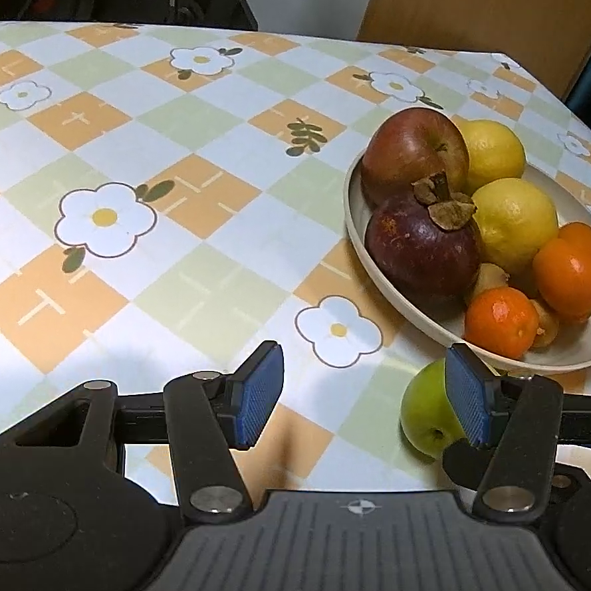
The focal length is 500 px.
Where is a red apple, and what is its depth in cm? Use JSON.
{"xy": [414, 144], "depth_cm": 27.1}
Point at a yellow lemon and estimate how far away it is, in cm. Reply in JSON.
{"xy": [514, 213], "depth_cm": 25.9}
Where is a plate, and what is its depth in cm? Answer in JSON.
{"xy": [584, 345], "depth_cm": 26.6}
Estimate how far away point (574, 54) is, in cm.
63.8
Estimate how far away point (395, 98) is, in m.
0.439
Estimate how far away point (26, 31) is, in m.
0.354
